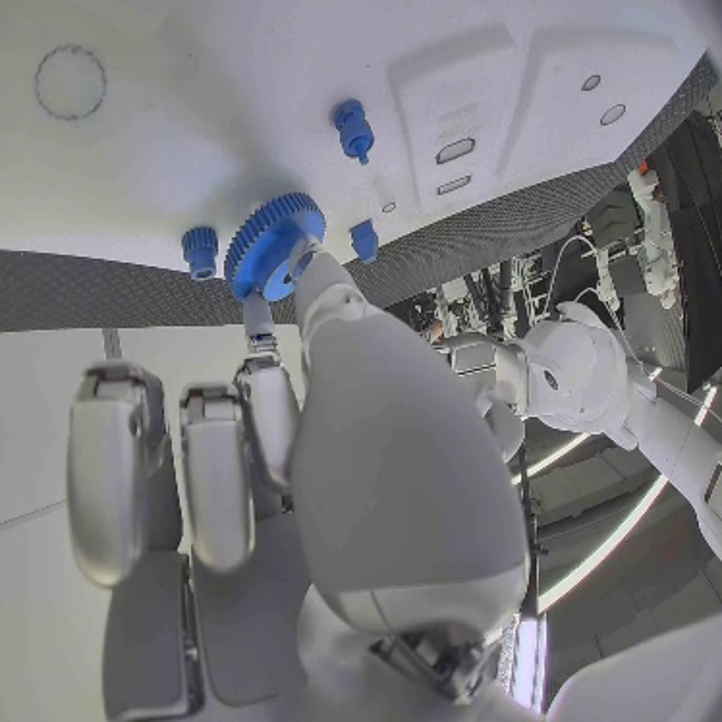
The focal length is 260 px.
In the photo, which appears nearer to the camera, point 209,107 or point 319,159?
point 209,107

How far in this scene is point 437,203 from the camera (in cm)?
18.4

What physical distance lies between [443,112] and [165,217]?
142 millimetres

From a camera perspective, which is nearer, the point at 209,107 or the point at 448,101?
the point at 209,107

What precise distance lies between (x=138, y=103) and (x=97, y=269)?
0.385 feet

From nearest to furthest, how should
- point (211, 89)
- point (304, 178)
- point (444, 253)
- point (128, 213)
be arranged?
point (211, 89)
point (128, 213)
point (304, 178)
point (444, 253)

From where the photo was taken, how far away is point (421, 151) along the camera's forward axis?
4.81 inches

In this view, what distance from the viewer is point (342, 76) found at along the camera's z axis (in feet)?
0.244

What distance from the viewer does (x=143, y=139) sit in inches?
2.32

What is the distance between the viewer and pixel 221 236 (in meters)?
0.140

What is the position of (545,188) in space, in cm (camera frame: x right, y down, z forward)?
(20.1, -14.3, 22.0)

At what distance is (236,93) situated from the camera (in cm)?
6.5

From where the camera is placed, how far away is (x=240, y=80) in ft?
0.199

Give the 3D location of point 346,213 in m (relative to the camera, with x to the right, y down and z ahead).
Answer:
(-0.009, -0.084, 0.174)

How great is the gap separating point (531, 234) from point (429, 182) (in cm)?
35.8

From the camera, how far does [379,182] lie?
0.150 metres

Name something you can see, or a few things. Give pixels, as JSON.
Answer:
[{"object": "gear", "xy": [273, 244]}]

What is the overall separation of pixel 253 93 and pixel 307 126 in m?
0.029
